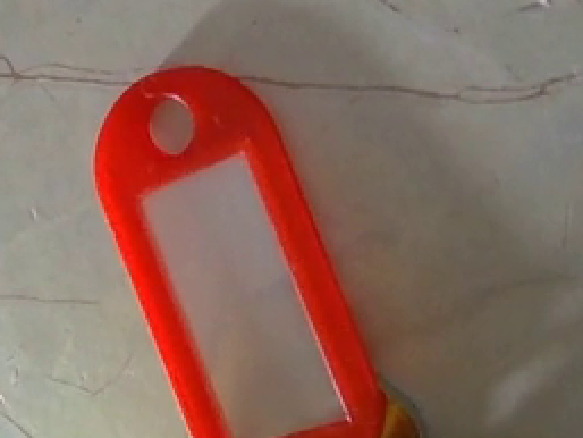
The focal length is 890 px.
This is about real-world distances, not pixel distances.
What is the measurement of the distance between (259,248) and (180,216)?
0.033ft

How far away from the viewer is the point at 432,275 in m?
0.091

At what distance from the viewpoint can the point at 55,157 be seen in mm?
105

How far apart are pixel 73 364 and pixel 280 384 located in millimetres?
28

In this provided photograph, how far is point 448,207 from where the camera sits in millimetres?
89

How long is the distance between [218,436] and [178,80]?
0.040 meters

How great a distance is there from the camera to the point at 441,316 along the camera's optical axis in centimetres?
9.2

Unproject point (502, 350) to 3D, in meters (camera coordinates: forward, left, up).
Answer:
(0.091, -0.021, -0.013)

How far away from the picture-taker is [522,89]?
0.084 m

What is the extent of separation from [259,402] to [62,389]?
2.7 centimetres

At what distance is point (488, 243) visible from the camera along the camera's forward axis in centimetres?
8.9

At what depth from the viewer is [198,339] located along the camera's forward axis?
10.3 centimetres

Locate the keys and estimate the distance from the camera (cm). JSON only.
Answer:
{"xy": [234, 282], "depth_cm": 10.0}

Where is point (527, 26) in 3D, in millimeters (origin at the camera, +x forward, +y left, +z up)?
(82, -22, 18)

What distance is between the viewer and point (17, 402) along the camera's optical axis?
0.116m
